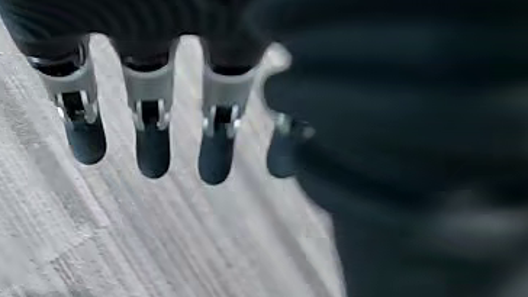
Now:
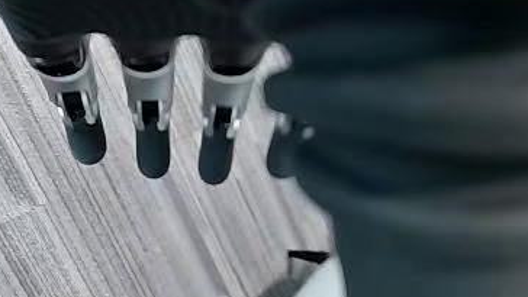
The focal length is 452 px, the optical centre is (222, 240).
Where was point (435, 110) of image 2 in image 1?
on the gripper
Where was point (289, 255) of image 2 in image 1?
hidden
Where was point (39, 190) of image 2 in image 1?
[101, 211]
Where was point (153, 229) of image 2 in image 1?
[235, 241]
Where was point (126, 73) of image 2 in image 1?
on the gripper
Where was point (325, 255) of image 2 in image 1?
hidden
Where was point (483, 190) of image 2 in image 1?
on the gripper
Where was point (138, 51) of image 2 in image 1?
on the gripper
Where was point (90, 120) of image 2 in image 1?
on the gripper
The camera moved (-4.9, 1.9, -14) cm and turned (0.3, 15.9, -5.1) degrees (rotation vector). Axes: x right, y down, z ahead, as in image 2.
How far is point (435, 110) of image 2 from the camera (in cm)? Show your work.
Match in image 1: it moves with the camera, so can't triangulate
Depth ≈ 5.3 cm
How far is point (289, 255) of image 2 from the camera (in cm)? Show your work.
Match in image 1: hidden, so can't triangulate
Depth ≈ 111.3 cm
